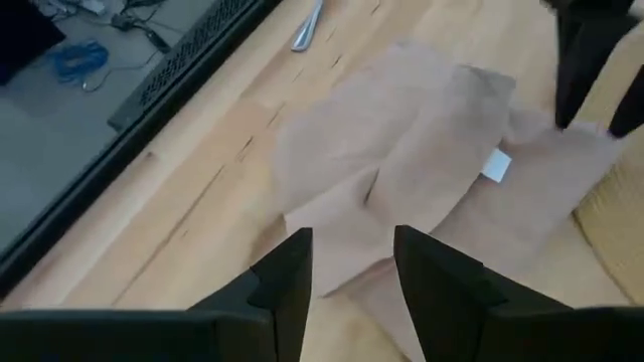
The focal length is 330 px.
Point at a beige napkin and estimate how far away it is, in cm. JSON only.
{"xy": [383, 152], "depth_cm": 30.1}
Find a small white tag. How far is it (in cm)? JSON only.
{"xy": [497, 164], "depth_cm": 27.0}
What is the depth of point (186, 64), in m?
0.376
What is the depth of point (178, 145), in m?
0.344
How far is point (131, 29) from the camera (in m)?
1.845
